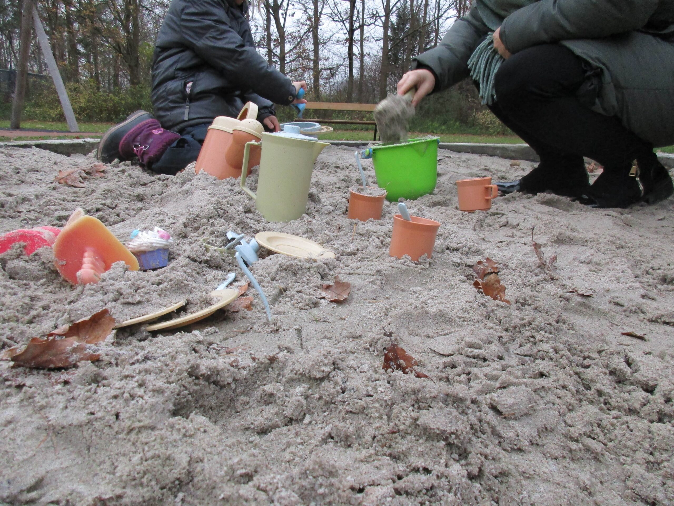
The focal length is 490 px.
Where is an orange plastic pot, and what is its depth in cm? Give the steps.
Position in the image: (230, 144)
Edge pixels: (208, 173), (257, 106)
Apparent size = sqrt((257 - 208)**2 + (173 - 106)**2) = 83 px
True size ~ 15.8 cm
Distance = focal length * true size / apparent size = 490 * 15.8 / 83 = 93.3 cm
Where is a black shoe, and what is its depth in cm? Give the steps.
Position in the image: (552, 179)
Edge pixels: (498, 187), (587, 175)
Apparent size = sqrt((587 - 498)**2 + (187 - 175)**2) = 90 px
True size ~ 19.4 cm
Distance = focal length * true size / apparent size = 490 * 19.4 / 90 = 105.6 cm
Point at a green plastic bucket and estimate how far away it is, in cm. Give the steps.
Position in the image: (406, 168)
Edge pixels: (377, 181), (437, 155)
Apparent size = sqrt((437 - 377)**2 + (181 - 155)**2) = 65 px
True size ~ 13.7 cm
Distance = focal length * true size / apparent size = 490 * 13.7 / 65 = 103.3 cm
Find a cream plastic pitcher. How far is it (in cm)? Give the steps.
Position in the image: (283, 173)
Edge pixels: (273, 220), (294, 126)
Apparent size = sqrt((294 - 273)**2 + (220 - 126)**2) = 96 px
True size ~ 16.4 cm
Distance = focal length * true size / apparent size = 490 * 16.4 / 96 = 83.7 cm
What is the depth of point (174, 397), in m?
0.444
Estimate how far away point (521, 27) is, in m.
0.898
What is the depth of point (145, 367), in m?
0.456
